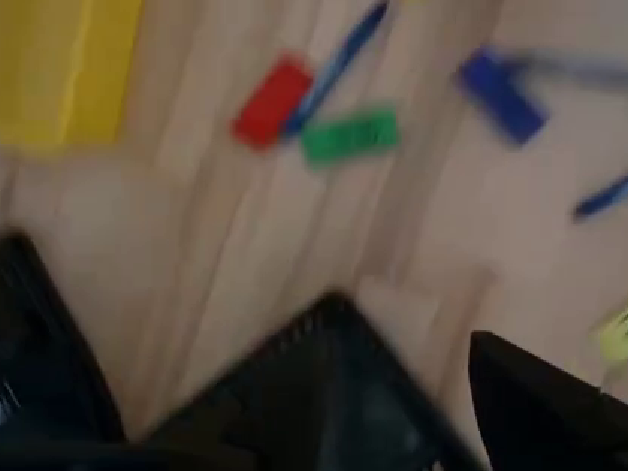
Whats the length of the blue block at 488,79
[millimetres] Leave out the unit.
49
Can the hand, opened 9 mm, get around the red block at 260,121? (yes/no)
no
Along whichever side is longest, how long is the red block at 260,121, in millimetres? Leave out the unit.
48
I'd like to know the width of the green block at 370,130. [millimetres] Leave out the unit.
19
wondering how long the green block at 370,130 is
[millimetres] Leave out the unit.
48
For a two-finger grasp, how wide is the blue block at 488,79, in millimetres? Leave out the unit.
20
